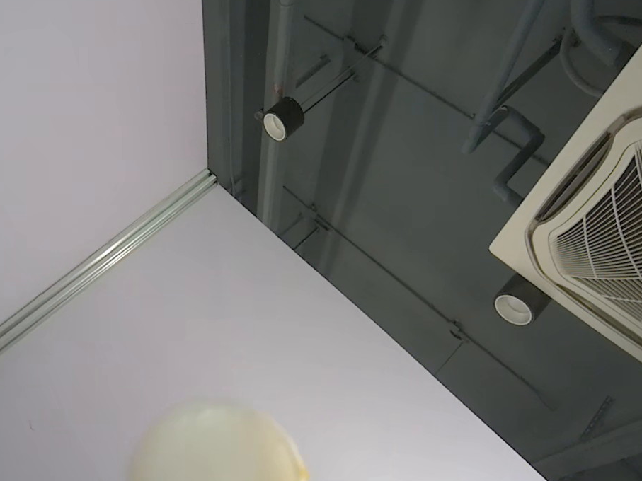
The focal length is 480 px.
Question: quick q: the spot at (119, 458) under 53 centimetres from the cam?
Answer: nope

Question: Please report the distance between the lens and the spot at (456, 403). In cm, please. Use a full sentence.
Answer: Along the camera's viewing axis, the spot at (456, 403) is 86.2 centimetres out.

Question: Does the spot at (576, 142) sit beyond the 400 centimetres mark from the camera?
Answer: nope

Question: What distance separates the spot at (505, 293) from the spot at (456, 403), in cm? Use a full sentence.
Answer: As the crow flies, the spot at (505, 293) to the spot at (456, 403) is 153.1 centimetres.

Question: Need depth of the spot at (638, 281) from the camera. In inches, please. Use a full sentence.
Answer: In camera coordinates, the spot at (638, 281) has a depth of 75.0 inches.

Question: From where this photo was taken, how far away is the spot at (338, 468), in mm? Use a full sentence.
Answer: The spot at (338, 468) lies at roughly 766 millimetres from the camera.

